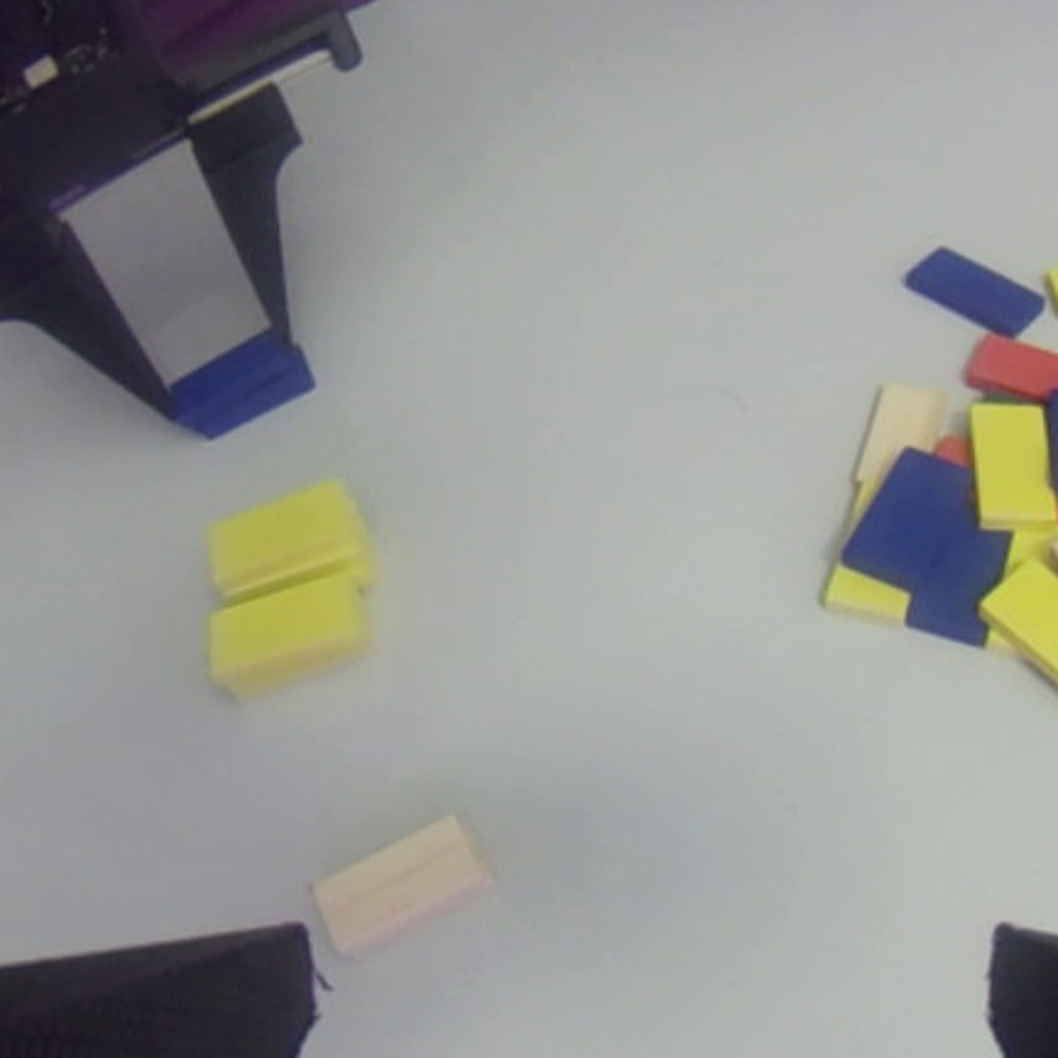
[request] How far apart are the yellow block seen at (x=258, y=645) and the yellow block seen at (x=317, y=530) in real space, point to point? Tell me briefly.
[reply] Just about 36 mm.
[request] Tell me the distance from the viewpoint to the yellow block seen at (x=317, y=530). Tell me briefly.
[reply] Around 298 mm.
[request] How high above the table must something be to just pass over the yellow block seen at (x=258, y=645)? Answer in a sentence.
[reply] Its top is 18 mm up.
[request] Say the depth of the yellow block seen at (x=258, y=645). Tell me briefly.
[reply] 286 mm or so.
